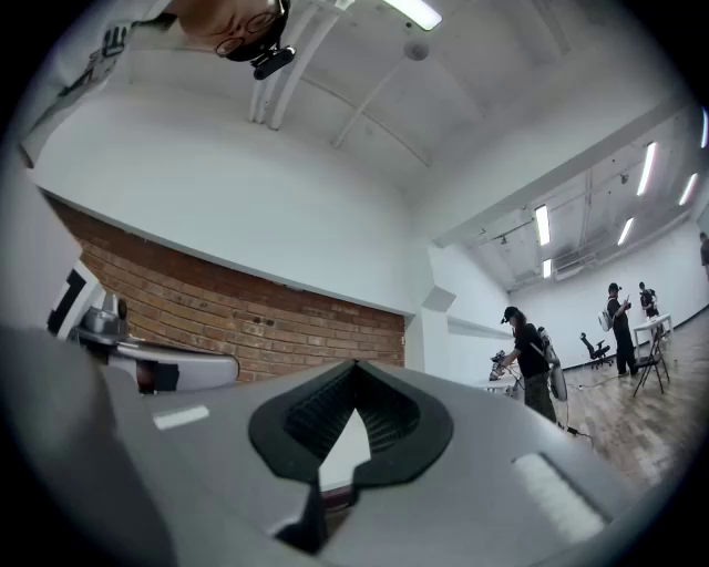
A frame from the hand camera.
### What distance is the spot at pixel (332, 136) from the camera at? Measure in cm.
141.8 cm

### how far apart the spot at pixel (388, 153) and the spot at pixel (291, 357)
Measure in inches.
82.1 in

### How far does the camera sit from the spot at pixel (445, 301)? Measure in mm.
1390 mm

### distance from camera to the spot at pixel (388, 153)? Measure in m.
1.573 m

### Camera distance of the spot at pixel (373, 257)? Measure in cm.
122.9 cm

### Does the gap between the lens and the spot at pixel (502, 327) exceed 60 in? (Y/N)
Y

